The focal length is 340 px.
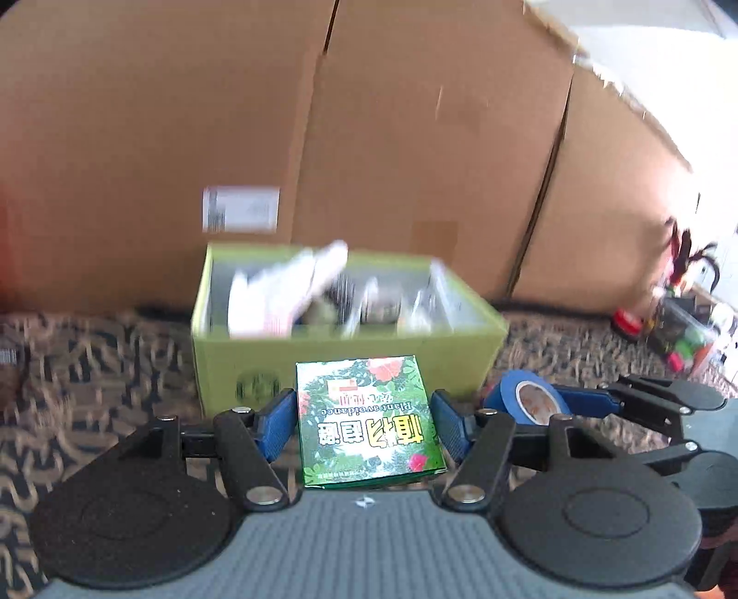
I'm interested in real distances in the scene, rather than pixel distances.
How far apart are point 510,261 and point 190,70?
1.588 feet

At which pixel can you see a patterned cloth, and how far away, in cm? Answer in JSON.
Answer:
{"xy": [92, 369], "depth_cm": 25.3}

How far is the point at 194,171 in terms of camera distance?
0.29m

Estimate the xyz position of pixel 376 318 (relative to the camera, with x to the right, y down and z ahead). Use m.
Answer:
(0.012, 0.006, 0.322)

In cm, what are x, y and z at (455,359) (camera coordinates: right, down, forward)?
(8.3, 4.4, 30.2)

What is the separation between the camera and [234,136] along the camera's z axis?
282 millimetres

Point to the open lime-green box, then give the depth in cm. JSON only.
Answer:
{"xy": [351, 350], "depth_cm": 25.7}

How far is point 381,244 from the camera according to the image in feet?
1.31

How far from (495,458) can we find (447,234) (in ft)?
1.24

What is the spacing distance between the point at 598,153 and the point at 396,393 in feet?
1.75

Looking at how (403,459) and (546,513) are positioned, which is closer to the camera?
(546,513)

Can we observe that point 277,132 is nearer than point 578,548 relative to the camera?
No

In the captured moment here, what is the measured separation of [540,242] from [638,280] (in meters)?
0.41

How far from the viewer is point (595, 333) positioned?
21.62 inches

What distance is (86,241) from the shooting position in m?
0.28

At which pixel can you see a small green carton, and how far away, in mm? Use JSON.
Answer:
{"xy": [369, 419], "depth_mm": 131}

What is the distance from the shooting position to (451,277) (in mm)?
399

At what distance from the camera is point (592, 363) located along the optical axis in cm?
45.6

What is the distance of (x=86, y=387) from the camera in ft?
0.77

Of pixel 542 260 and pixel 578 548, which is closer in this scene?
pixel 578 548
